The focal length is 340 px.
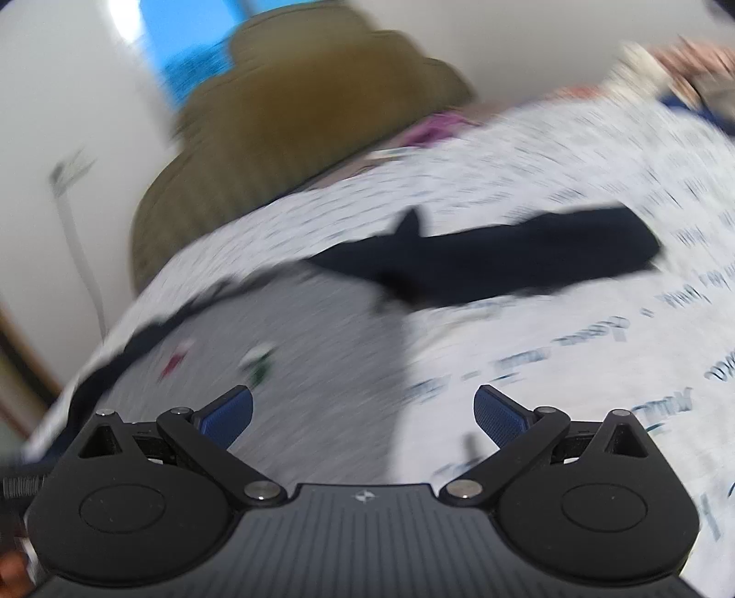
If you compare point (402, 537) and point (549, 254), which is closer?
point (402, 537)

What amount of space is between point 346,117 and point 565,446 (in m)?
1.522

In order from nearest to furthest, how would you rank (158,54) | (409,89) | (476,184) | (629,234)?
(629,234)
(476,184)
(158,54)
(409,89)

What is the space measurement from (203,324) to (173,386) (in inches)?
4.50

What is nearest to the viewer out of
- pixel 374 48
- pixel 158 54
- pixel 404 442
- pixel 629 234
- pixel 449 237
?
pixel 404 442

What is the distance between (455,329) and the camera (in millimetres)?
237

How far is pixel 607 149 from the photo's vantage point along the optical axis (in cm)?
37.5

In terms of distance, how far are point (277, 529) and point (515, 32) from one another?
7.435 ft

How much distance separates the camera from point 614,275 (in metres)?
0.202

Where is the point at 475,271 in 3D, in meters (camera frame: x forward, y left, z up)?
(0.267, -0.090, 0.029)

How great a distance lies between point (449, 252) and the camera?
29.0 centimetres

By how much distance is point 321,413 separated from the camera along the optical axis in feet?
0.699

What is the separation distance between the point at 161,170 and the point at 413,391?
1.174m

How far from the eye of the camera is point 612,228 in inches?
8.46

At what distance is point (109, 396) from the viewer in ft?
1.169

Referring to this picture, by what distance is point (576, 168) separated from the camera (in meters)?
0.362

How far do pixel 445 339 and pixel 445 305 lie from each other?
36 millimetres

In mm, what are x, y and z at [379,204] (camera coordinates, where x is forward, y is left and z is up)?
(534, -23, 166)

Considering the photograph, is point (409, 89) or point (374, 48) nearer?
point (374, 48)

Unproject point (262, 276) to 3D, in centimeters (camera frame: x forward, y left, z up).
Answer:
(44.2, 13.6, 4.1)

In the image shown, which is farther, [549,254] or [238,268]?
[238,268]

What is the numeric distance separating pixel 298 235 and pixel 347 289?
0.891 feet

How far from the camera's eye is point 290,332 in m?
0.321
